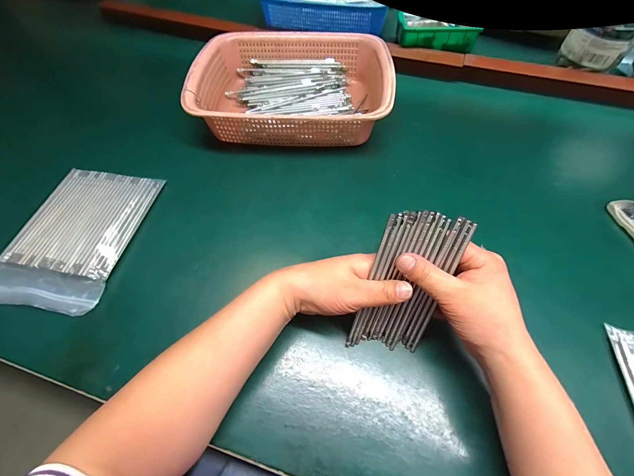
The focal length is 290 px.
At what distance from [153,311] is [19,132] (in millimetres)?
947

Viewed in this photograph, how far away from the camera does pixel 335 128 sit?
404mm

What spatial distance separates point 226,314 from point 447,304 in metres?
0.182

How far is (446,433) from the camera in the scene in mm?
254

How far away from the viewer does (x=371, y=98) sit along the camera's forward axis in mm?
500

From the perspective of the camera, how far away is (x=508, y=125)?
0.577 meters

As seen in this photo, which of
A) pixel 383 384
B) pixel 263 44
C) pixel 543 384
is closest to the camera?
pixel 543 384

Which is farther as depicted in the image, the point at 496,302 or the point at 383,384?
the point at 383,384

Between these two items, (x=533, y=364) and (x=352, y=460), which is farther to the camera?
(x=352, y=460)

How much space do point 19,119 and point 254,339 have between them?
1188 mm

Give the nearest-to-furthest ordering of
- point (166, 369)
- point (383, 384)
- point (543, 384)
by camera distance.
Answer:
point (543, 384) → point (166, 369) → point (383, 384)

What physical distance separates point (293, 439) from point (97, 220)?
33.3cm

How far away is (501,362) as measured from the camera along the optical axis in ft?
0.694

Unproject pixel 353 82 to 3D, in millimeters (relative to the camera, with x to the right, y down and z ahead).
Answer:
(67, -281, 523)

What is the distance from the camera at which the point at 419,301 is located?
0.874ft

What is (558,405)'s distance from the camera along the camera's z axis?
0.195 meters

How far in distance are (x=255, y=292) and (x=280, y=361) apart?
8.3cm

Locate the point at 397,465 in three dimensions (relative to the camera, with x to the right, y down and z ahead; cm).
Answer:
(6.8, 19.2, 24.3)

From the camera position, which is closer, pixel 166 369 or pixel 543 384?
pixel 543 384

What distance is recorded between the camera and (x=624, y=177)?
1.743ft

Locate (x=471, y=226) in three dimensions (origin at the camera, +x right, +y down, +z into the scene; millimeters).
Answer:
(119, -9, 222)

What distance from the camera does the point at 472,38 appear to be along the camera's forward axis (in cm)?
54.8

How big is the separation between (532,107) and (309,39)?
0.436 metres
